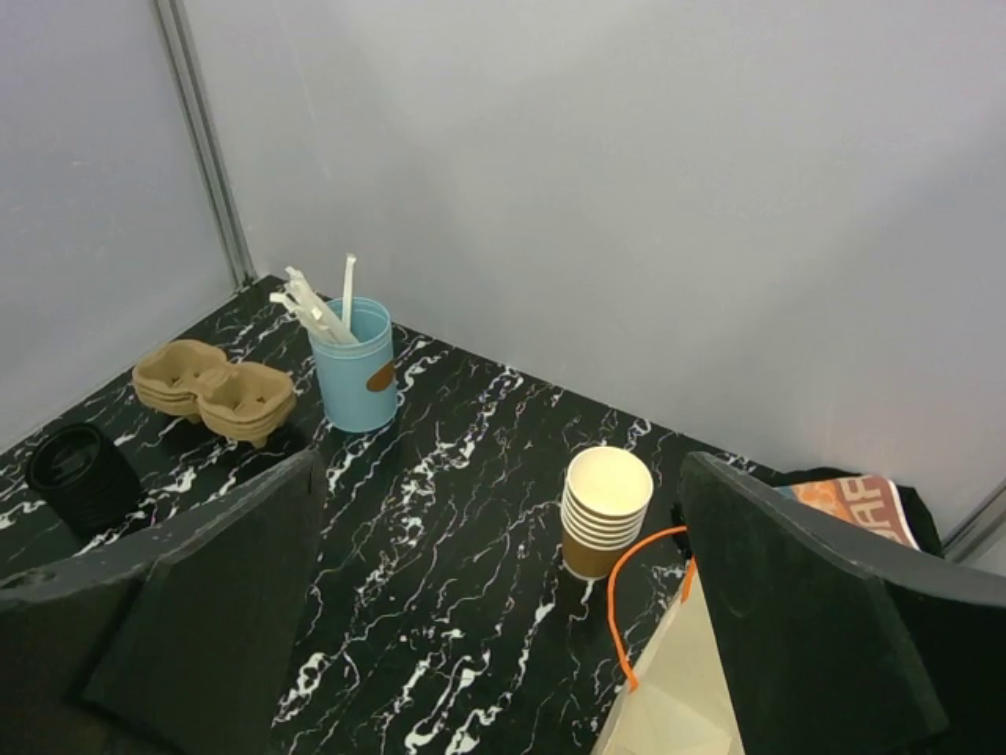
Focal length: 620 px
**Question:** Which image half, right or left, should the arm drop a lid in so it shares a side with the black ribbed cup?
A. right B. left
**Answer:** B

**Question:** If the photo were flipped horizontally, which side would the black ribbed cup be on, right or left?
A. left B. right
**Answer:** B

